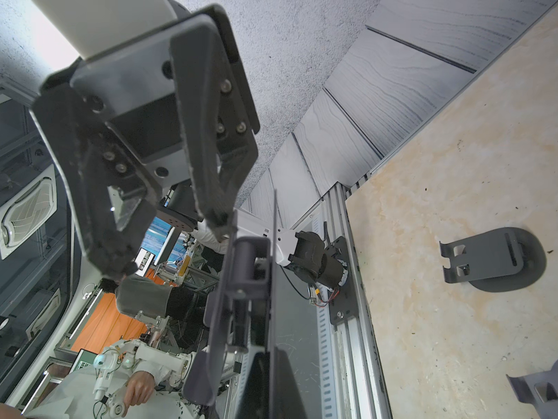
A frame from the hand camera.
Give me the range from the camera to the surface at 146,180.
Roughly 12.6 cm.
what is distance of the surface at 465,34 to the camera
Close to 49.2 cm.
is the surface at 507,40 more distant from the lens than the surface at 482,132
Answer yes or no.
Yes.
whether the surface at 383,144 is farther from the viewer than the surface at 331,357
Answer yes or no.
Yes.
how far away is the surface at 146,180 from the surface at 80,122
Close to 3.8 cm.
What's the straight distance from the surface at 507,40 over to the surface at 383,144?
I get 26.7 cm.
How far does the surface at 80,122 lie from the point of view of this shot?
Roughly 9.3 cm.
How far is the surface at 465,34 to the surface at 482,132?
Around 21.5 cm.
